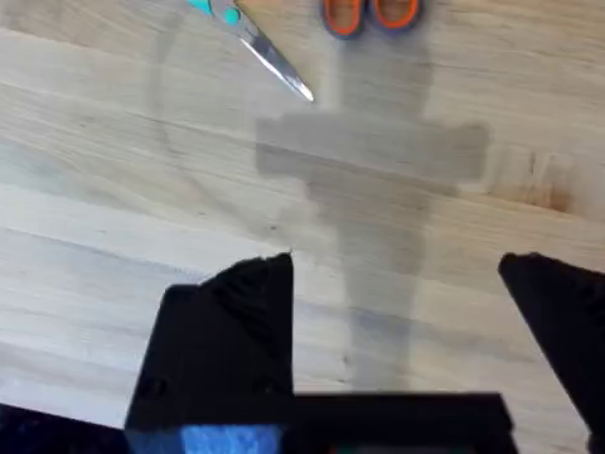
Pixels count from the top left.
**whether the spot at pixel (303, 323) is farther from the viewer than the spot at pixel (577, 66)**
Yes

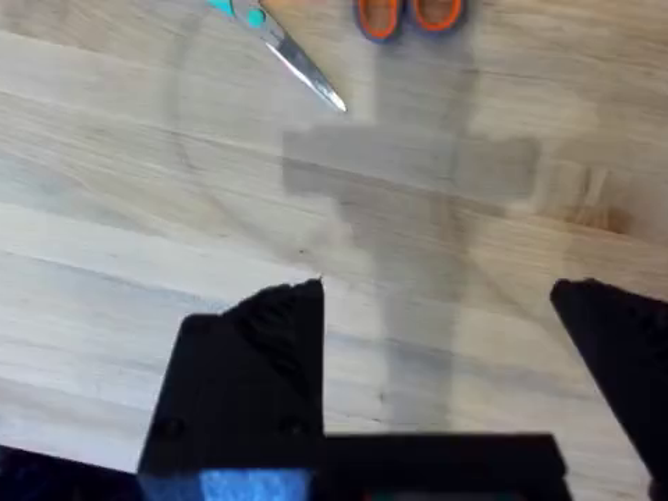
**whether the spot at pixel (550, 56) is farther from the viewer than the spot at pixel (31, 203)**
No

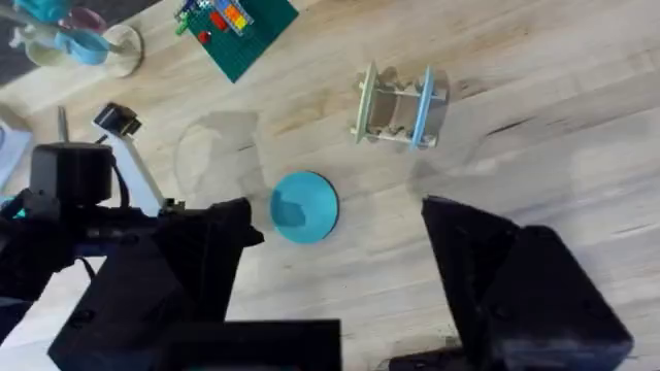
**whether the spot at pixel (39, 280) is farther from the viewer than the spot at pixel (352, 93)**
No

